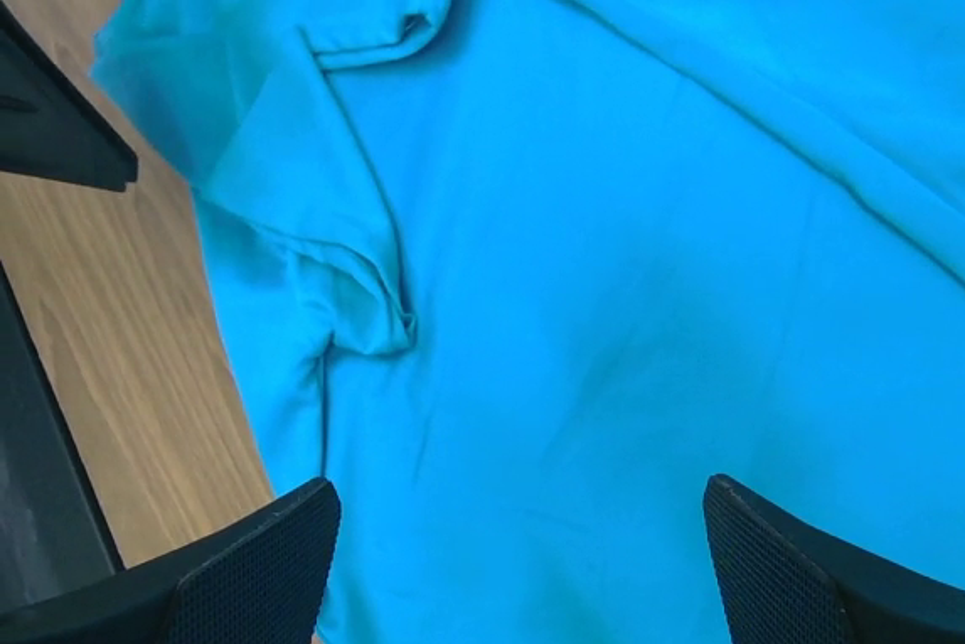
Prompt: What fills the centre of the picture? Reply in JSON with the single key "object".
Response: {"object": "blue cloth"}

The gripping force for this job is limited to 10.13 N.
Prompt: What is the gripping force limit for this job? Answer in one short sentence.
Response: The gripping force limit is 10.13 N.

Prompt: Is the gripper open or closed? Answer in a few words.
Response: It is open.

Prompt: Approach-axis distance from fingertips to the cloth at (640, 300), please.
Response: 116 millimeters

Prompt: right of the claw: the cloth at (640, 300)? (yes/no)
Response: Yes

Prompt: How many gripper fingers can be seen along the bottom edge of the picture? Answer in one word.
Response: Two

